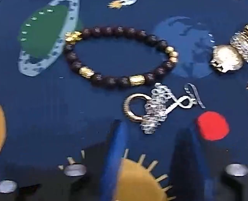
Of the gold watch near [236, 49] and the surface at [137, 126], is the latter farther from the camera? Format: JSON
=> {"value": false}
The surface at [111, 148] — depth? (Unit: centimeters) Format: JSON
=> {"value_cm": 9.7}
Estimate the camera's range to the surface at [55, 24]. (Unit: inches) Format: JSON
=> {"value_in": 6.4}
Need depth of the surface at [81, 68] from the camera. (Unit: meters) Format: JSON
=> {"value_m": 0.144}
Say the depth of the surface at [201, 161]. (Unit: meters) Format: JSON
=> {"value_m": 0.090}
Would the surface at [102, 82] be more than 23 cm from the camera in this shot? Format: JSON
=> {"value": false}
